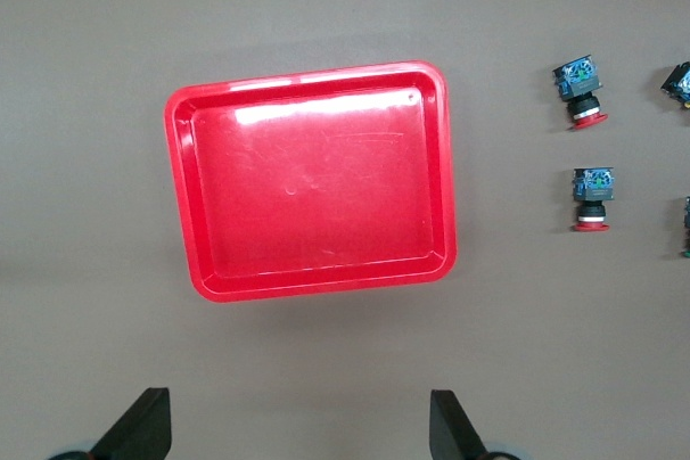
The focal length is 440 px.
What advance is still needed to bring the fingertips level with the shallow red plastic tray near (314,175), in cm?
39.8

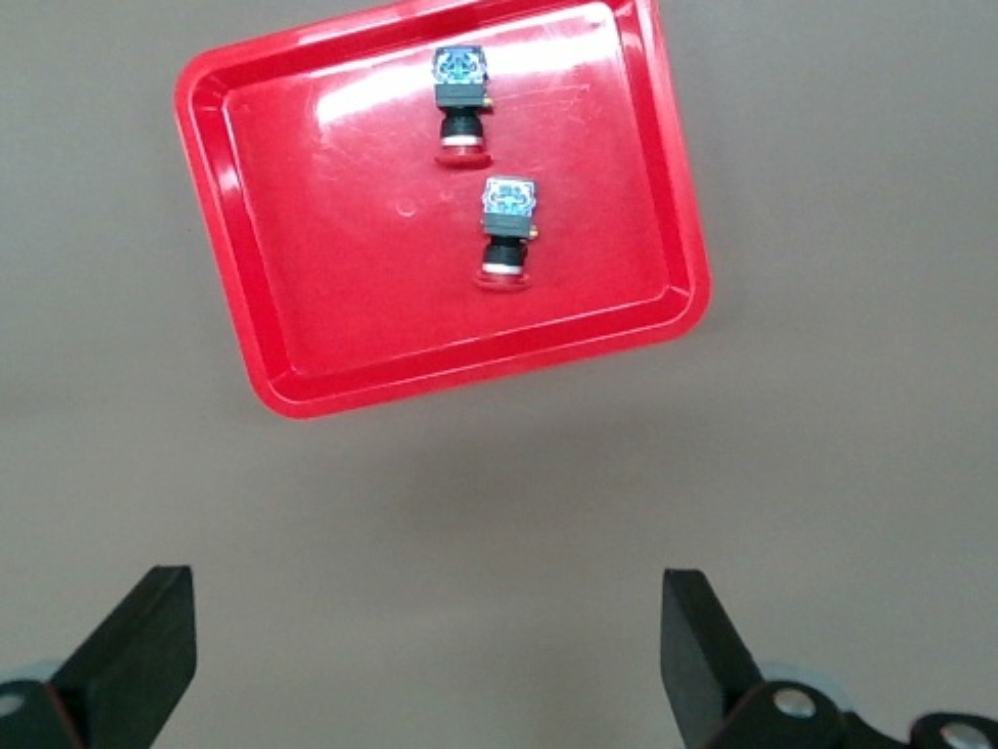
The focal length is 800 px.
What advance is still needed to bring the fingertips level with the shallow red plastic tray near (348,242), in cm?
41.9

